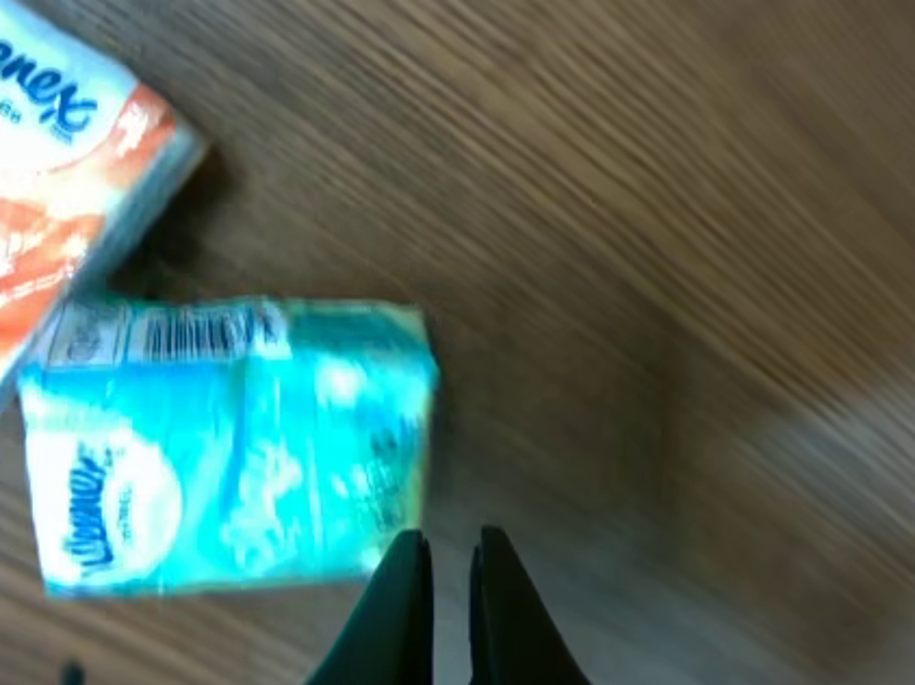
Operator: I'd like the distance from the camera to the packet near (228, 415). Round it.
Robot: 5 inches
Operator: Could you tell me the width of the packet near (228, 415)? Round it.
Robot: 3 inches
